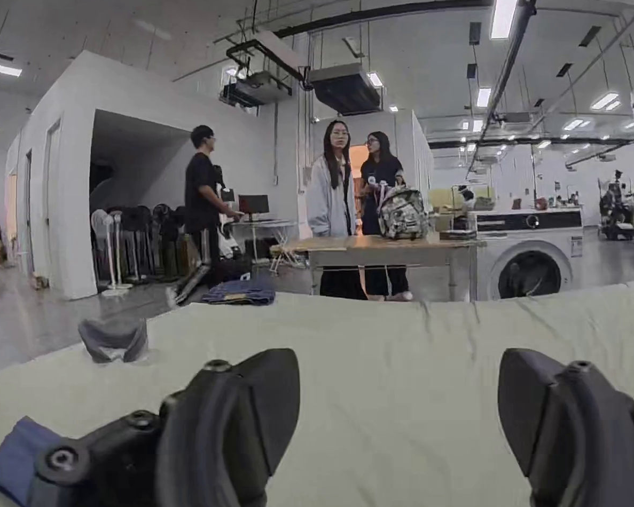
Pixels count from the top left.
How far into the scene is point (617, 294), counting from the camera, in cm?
62.3 cm
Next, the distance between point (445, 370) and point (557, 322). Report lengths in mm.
367 mm
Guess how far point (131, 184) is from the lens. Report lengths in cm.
547.2 cm
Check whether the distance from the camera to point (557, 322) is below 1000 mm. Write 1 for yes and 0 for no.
1
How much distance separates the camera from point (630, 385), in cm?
28.4 cm
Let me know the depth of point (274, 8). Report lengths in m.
4.815 m
